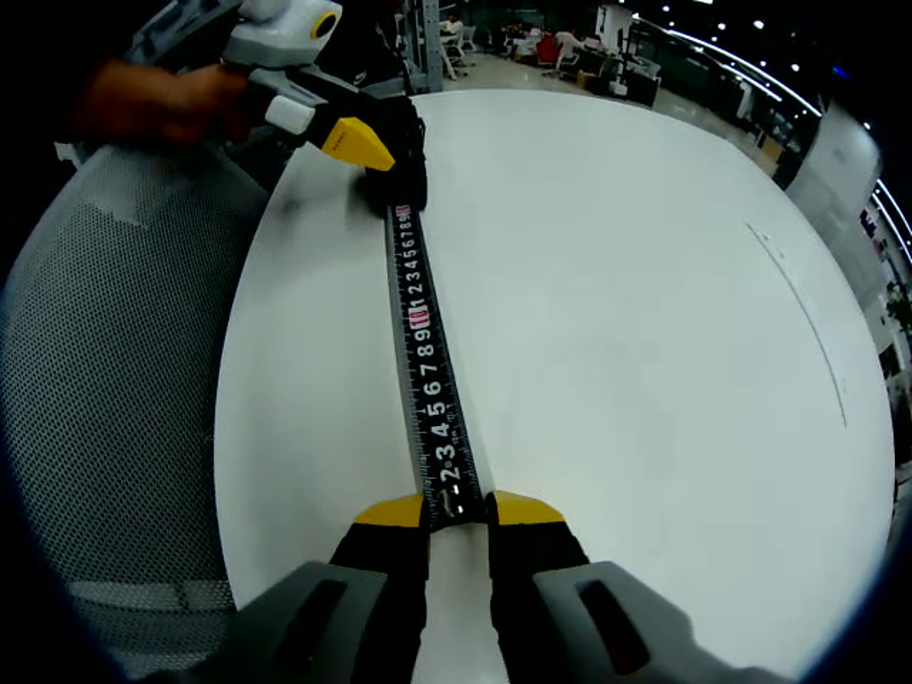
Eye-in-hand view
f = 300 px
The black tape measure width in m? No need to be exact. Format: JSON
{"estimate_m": 0.02}
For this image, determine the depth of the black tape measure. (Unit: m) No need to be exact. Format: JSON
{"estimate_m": 0.13}
